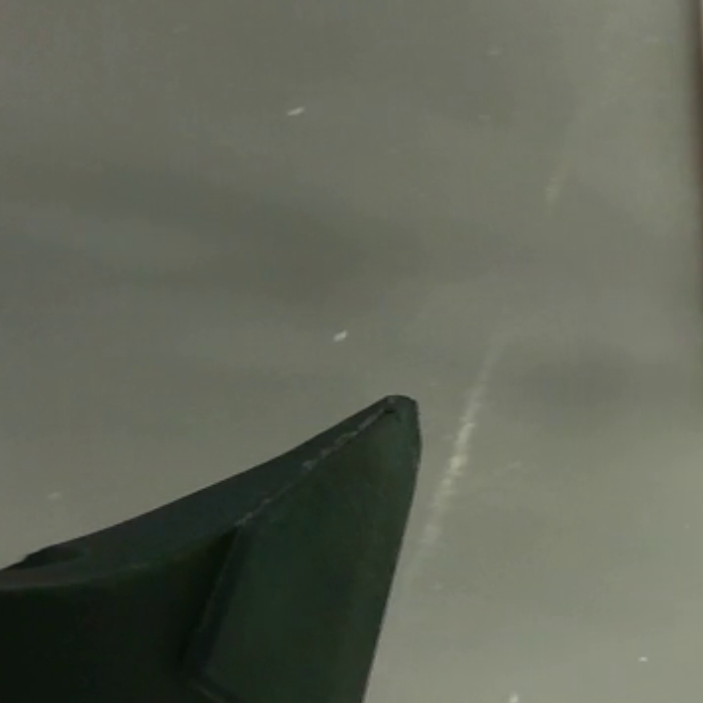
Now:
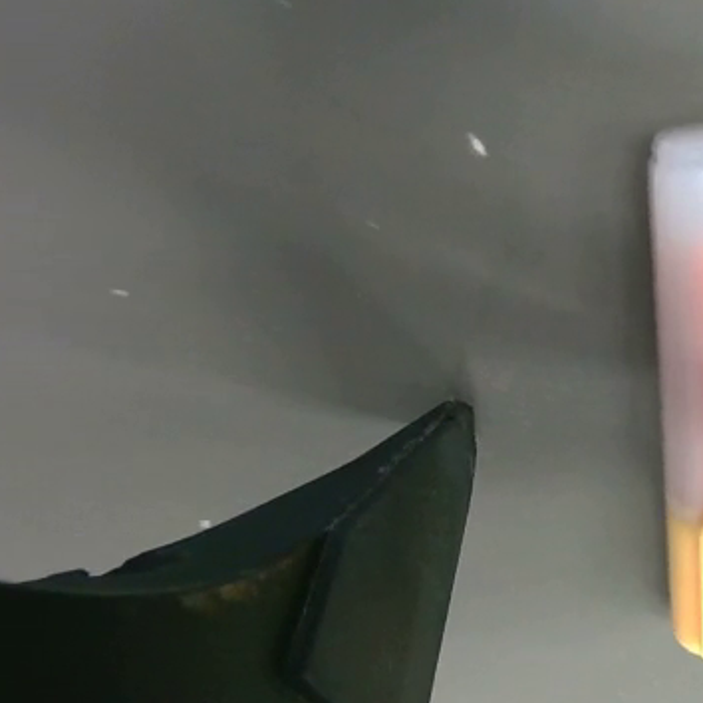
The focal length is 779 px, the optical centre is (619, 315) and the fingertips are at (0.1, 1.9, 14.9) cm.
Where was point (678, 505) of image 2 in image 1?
out of view
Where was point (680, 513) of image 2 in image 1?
out of view
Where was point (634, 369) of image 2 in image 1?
[693, 178]
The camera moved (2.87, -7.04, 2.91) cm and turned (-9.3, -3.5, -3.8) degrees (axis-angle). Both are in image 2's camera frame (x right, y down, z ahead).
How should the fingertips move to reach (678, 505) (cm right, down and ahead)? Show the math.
Match in image 1: out of view, so can't triangulate
Depth: about 15.5 cm
Right of the camera = (x - centre x) * depth / focal length = (678 - 619) * 15.5 / 779 = 1.2 cm
Down from the camera = (y - centre y) * depth / focal length = (505 - 315) * 15.5 / 779 = 3.8 cm
Offset = (right, down, depth) - fingertips = (1.2, 3.8, 15.5) - (0.1, 1.9, 14.9) = (1.1, 1.9, 0.6) cm
Would the fingertips close on that exact spot? maybe
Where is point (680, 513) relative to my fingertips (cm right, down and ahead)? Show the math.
Match in image 1: out of view, so can't triangulate
Depth: about 15.6 cm
Right of the camera = (x - centre x) * depth / focal length = (680 - 619) * 15.6 / 779 = 1.2 cm
Down from the camera = (y - centre y) * depth / focal length = (513 - 315) * 15.6 / 779 = 4.0 cm
Offset = (right, down, depth) - fingertips = (1.2, 4.0, 15.6) - (0.1, 1.9, 14.9) = (1.1, 2.1, 0.7) cm
Would the fingertips close on that exact spot? no
